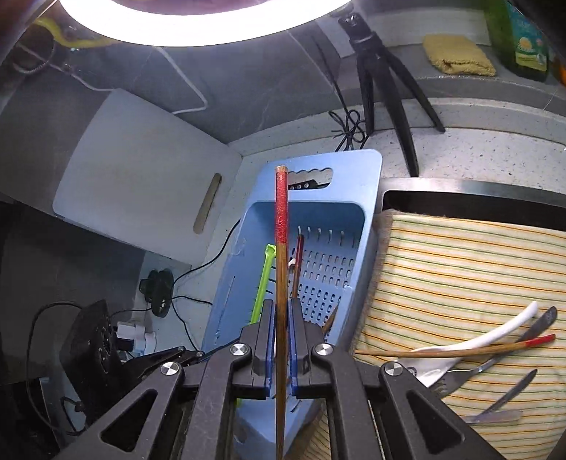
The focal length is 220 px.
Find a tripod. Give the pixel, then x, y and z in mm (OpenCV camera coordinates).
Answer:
(385, 79), at (104, -157, 174)

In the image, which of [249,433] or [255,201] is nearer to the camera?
[249,433]

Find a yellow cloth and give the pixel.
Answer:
(458, 55)

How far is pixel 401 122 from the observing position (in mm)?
207

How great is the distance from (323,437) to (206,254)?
1.352ft

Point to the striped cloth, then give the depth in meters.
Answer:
(462, 257), 0.164 meters

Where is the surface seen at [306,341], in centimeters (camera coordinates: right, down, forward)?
(1.0, 4.7, 8.6)

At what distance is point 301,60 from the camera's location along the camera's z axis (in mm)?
245

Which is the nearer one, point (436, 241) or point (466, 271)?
point (466, 271)

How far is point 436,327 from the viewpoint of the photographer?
0.517 feet

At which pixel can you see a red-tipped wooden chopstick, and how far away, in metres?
[281, 257], 0.123 metres

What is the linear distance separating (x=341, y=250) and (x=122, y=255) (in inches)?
24.98

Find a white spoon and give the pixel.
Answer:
(473, 344)

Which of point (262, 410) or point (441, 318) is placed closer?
point (441, 318)

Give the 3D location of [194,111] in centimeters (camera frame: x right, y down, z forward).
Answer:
(-17.7, -24.4, 38.5)

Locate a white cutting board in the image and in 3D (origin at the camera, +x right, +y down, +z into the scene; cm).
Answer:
[135, 177], at (-28.2, -10.7, 35.6)

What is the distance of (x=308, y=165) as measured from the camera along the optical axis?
26.2 centimetres

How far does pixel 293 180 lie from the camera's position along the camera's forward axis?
27.2cm

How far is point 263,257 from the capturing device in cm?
32.8

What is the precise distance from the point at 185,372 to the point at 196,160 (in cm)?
45.2

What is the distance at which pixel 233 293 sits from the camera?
0.967ft

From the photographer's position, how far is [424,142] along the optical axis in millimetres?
261

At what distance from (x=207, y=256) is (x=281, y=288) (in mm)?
387
